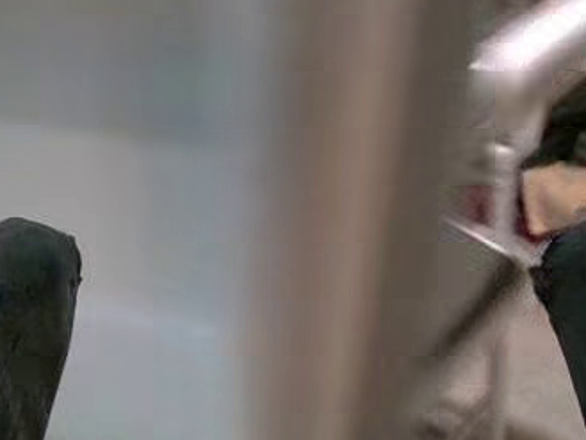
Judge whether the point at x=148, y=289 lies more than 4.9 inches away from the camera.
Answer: yes
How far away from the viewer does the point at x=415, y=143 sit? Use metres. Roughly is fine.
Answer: 0.16
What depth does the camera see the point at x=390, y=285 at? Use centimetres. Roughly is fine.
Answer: 18
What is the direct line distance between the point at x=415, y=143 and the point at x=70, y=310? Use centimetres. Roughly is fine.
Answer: 9
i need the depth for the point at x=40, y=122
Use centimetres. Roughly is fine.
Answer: 24
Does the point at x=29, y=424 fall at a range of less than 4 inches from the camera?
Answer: yes
